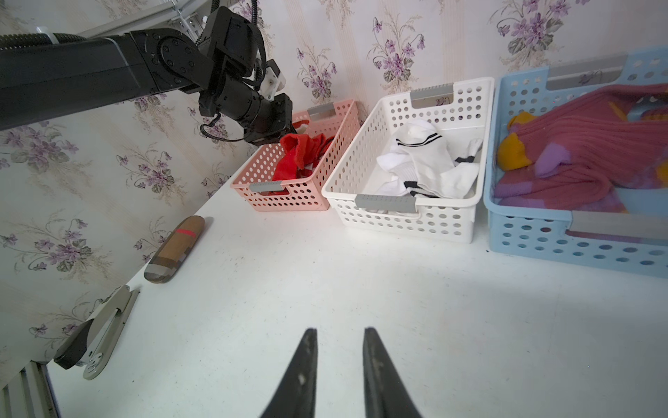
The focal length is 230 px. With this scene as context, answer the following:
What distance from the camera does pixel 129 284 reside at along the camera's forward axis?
1.744 feet

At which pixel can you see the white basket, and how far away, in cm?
(408, 224), 31.7 cm

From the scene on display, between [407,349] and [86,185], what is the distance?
0.72 metres

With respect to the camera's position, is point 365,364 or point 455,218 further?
point 455,218

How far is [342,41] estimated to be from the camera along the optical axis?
1.751 ft

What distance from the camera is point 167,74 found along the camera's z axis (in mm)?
276

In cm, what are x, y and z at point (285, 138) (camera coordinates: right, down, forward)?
(-9.7, -12.3, 44.9)

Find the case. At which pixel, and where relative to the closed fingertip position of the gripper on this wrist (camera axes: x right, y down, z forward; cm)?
[175, 249], offset (-34.6, 3.4, 40.6)

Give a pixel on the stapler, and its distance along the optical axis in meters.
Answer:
(105, 325), 0.419 meters

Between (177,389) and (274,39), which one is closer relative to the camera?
(177,389)

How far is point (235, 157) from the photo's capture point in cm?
81.4

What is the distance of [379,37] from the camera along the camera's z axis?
498mm

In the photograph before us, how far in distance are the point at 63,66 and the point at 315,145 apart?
1.144 feet

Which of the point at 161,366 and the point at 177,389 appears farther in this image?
the point at 161,366

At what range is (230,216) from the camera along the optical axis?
1.882ft

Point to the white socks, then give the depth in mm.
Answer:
[426, 163], 343 mm

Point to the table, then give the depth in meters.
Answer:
[325, 282], 0.343 meters

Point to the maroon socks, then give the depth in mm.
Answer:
(596,152), 248 mm

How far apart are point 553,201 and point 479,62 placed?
12.36 inches

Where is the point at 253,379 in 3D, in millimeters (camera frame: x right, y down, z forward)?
(-101, 197, 287)

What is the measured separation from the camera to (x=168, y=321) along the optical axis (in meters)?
0.41

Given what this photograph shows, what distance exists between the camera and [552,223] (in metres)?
0.22

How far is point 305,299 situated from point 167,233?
0.54m
